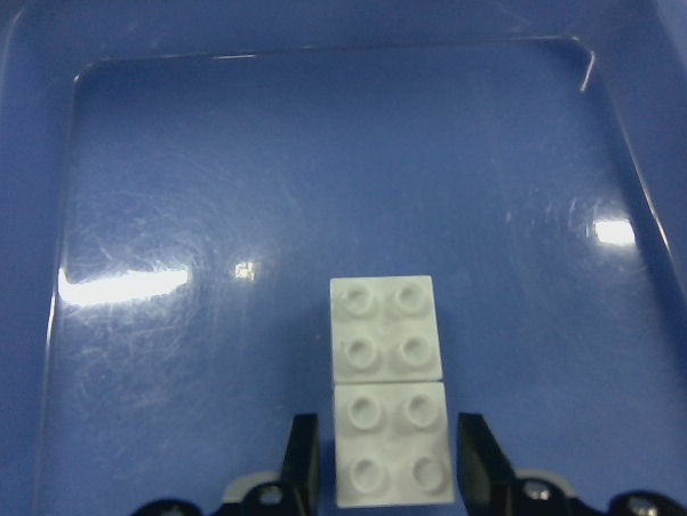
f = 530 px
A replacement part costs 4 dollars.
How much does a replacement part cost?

A replacement part costs 4 dollars.

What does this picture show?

Two white blocks with round bumps sit end to end in a shiny blue tray, with black gripper fingers on either side of the nearer one.

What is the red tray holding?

The tray is blue, not red.

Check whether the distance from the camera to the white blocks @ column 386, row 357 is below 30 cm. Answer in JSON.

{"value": true}

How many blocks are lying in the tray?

There are two blocks in the tray.

